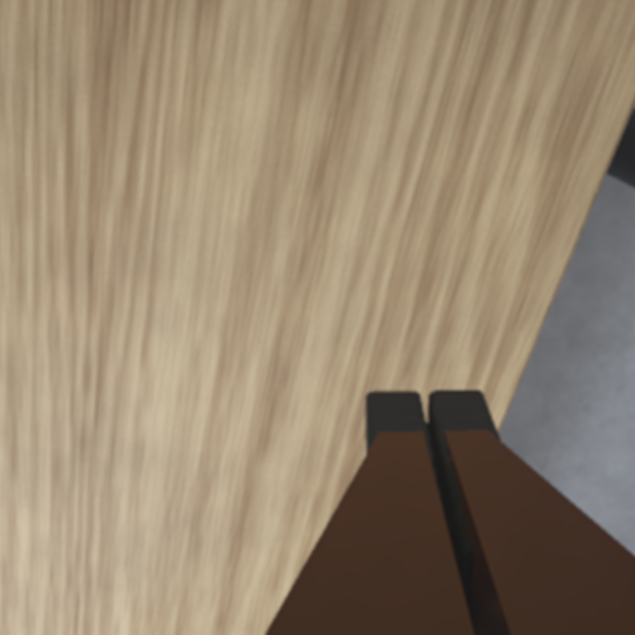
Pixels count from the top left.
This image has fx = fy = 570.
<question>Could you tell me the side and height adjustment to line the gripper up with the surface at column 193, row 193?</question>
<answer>Left by 60 millimeters, up by 13 millimeters.</answer>
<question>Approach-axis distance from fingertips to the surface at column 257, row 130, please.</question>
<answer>107 millimeters.</answer>
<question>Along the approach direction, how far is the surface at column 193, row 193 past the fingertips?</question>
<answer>107 millimeters.</answer>
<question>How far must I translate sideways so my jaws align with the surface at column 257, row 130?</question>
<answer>Left by 38 millimeters.</answer>
